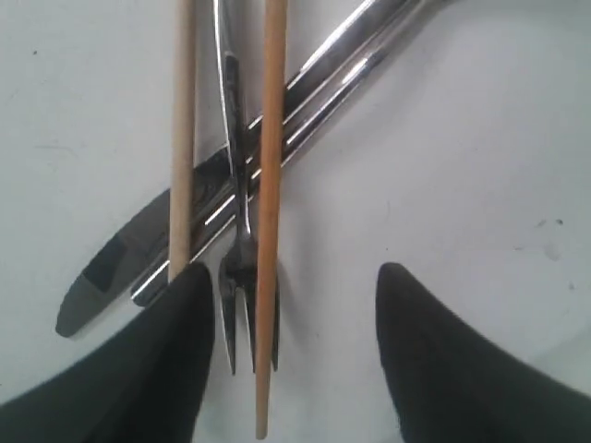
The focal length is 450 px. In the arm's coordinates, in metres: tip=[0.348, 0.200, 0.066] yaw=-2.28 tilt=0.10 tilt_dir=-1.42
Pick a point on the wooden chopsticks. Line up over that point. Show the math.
Wooden chopsticks: at (270, 138)
Going straight down, the gripper lands at: (282, 249)
Offset right in the picture ≈ -0.005 m
Offset up in the picture ≈ 0.041 m
Picture right, in the arm's axes = (cos(yaw), sin(yaw)) = (cos(-2.28), sin(-2.28)) = (-0.651, -0.759)
Picture up, in the arm's axes = (-sin(yaw), cos(yaw)) = (0.759, -0.651)
Move = offset right × picture right + offset up × picture up = -0.005 × (-0.651, -0.759) + 0.041 × (0.759, -0.651) = (0.034, -0.023) m
Target = tip + move = (0.348, 0.200) + (0.034, -0.023) = (0.382, 0.177) m
Distance to move = √(0.034² + (-0.023)²) = 0.041 m
Lined up already (within 0.02 m)? 0.041 ≥ 0.02, so no
